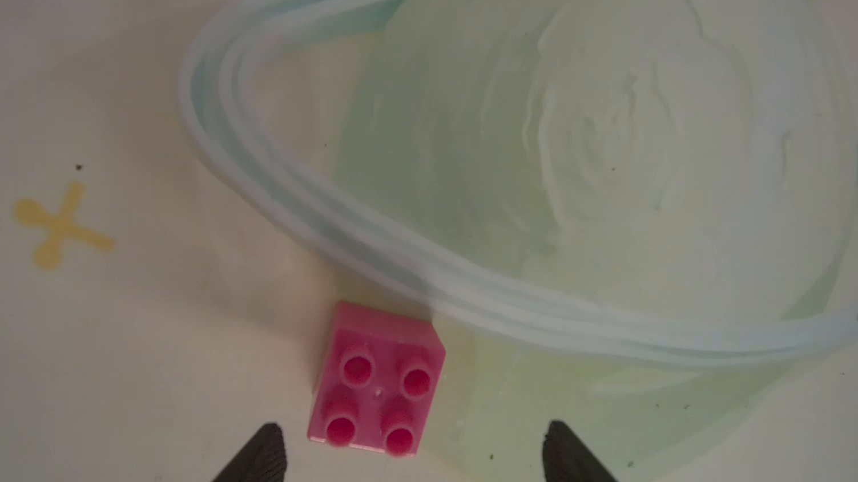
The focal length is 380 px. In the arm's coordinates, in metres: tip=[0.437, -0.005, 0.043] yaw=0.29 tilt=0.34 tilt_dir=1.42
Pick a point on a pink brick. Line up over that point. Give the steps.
Pink brick: pixel (377, 380)
Where the gripper would land: (412, 416)
Offset right in the image ≈ -0.010 m
Offset up in the image ≈ 0.009 m
Image right, in the arm's axes = (cos(yaw), sin(yaw)) = (cos(0.29), sin(0.29)) = (0.958, 0.286)
Image up, in the arm's axes = (-sin(yaw), cos(yaw)) = (-0.286, 0.958)
Move = offset right * image right + offset up * image up = -0.010 * (0.958, 0.286) + 0.009 * (-0.286, 0.958) = (-0.012, 0.006) m
Target = tip + move = (0.437, -0.005) + (-0.012, 0.006) = (0.425, 0.001) m
Distance to move = sqrt((-0.012)^2 + 0.006^2) = 0.013 m
Lined up before the move (within 0.02 m)? 0.013 < 0.02, so yes
